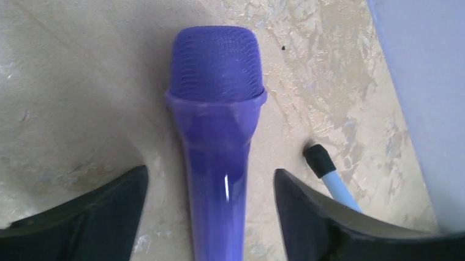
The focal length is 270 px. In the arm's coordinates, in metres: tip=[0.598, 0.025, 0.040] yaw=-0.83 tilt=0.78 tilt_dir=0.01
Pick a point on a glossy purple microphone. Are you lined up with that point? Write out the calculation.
Glossy purple microphone: at (217, 102)
Spot straight below the gripper: (210, 171)
Gap right in the picture ≈ -0.009 m (measured parallel to the ground, though from here the point appears right of the landing spot)
Gap up in the picture ≈ 0.043 m
Picture right, in the arm's axes = (cos(yaw), sin(yaw)) = (cos(-0.83), sin(-0.83)) = (0.675, -0.738)
Picture up, in the arm's axes = (-sin(yaw), cos(yaw)) = (0.738, 0.675)
Move = gap right * picture right + gap up * picture up = -0.009 * (0.675, -0.738) + 0.043 * (0.738, 0.675) = (0.026, 0.036) m
New position = tip + move = (0.598, 0.025) + (0.026, 0.036) = (0.624, 0.061) m
Length of the move = sqrt(0.026^2 + 0.036^2) = 0.044 m
Lined up (within 0.02 m)? 0.044 >= 0.02, so no
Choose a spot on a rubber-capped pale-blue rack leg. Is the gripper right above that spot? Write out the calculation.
Rubber-capped pale-blue rack leg: at (321, 162)
Spot straight below the gripper: (210, 171)
Gap right in the picture ≈ 0.110 m
Gap up in the picture ≈ -0.023 m (measured parallel to the ground, though from here the point appears above the landing spot)
Picture right, in the arm's axes = (cos(yaw), sin(yaw)) = (cos(-0.83), sin(-0.83)) = (0.675, -0.738)
Picture up, in the arm's axes = (-sin(yaw), cos(yaw)) = (0.738, 0.675)
Move = gap right * picture right + gap up * picture up = 0.110 * (0.675, -0.738) + (-0.023) * (0.738, 0.675) = (0.057, -0.097) m
New position = tip + move = (0.598, 0.025) + (0.057, -0.097) = (0.655, -0.072) m
Length of the move = sqrt(0.057^2 + (-0.097)^2) = 0.113 m
Lined up (within 0.02 m)? 0.113 >= 0.02, so no
